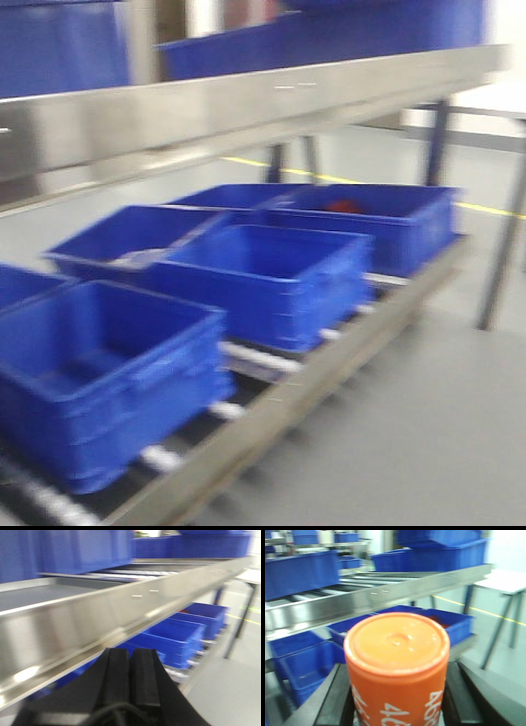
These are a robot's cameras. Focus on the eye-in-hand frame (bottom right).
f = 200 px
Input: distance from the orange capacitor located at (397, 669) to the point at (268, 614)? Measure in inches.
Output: about 29.1 inches
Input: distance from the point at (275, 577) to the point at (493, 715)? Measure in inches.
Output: about 40.7 inches
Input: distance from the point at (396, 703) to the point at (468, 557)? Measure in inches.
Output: about 49.9 inches
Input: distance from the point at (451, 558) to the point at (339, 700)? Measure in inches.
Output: about 46.8 inches
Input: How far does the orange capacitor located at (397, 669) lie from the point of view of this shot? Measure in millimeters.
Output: about 75 millimeters
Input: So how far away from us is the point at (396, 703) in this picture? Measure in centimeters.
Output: about 7.9 centimeters
